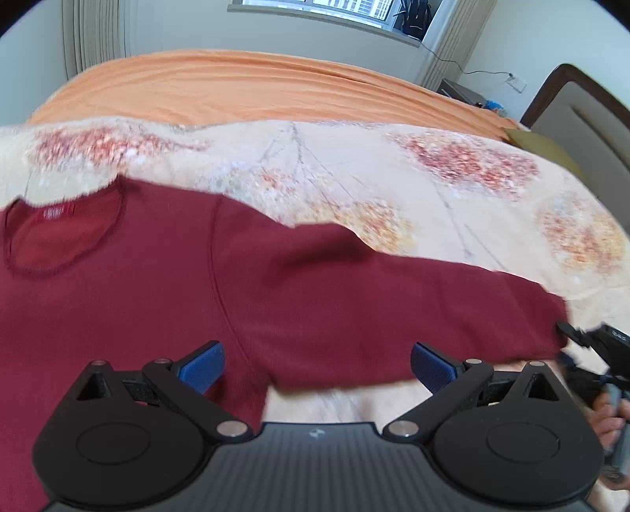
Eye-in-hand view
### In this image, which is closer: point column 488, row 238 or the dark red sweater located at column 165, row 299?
dark red sweater located at column 165, row 299

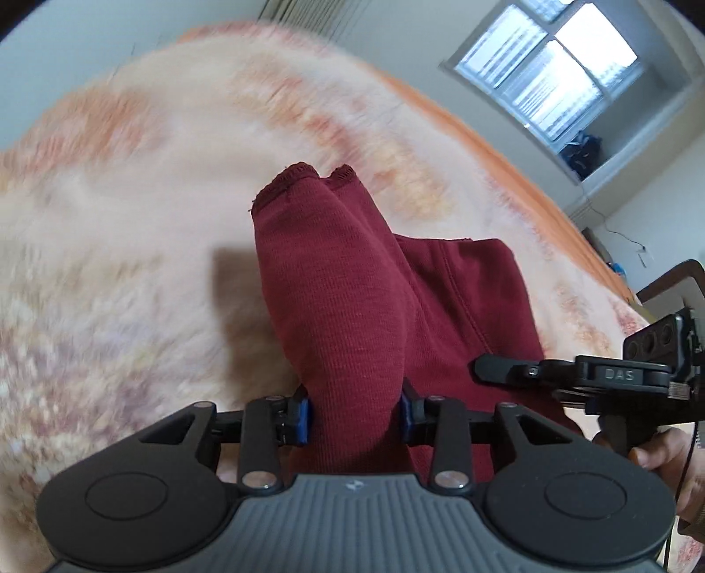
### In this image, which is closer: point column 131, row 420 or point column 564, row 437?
point column 564, row 437

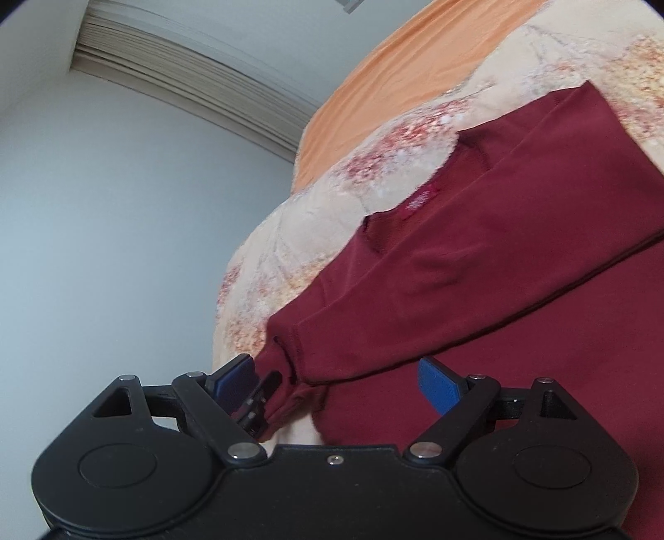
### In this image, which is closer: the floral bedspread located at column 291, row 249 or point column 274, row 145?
floral bedspread located at column 291, row 249

